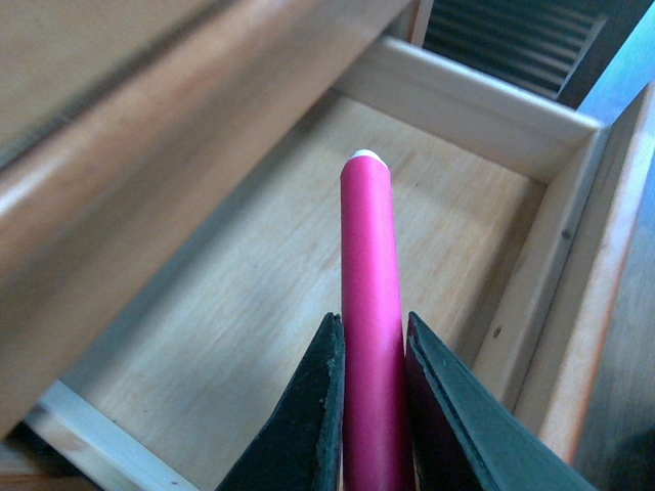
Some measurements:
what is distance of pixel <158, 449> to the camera 9.6 in
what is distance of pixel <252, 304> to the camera 11.7 in
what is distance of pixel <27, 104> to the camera 4.3 in
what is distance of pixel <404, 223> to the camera 13.3 in
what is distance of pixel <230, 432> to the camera 9.9 in
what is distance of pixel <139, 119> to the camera 4.6 in
